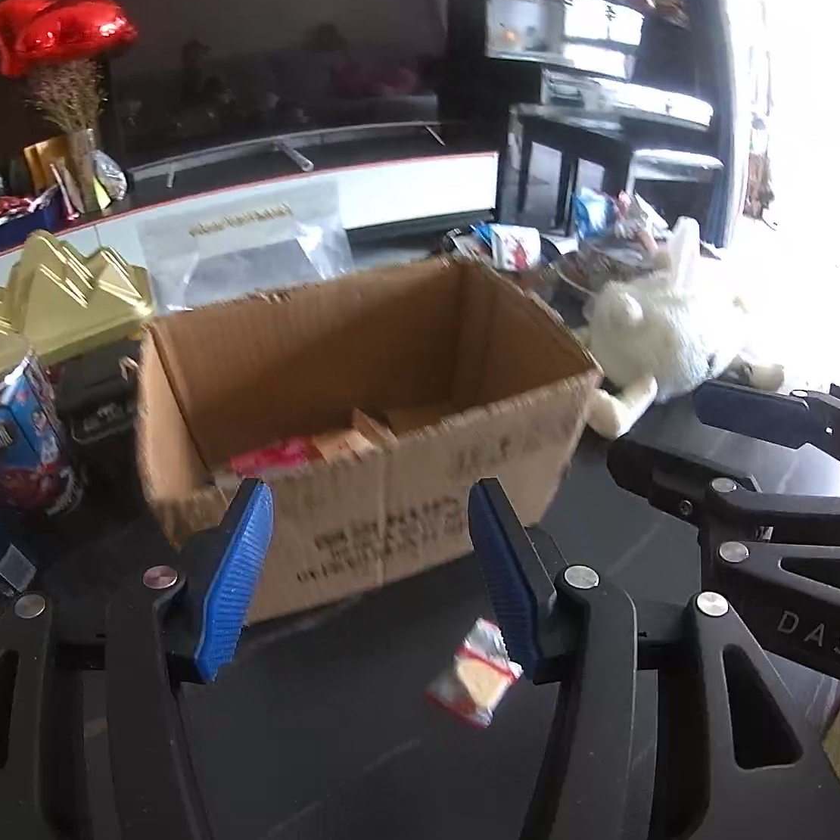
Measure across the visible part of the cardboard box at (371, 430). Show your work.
Actual size ≈ 20.5 cm
Edge pixels: (332, 278), (409, 577)
Size in the image = √((409 − 332)² + (577 − 278)²) = 309 px
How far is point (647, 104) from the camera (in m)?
1.373
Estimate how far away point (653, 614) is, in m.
0.066
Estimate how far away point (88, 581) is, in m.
0.283
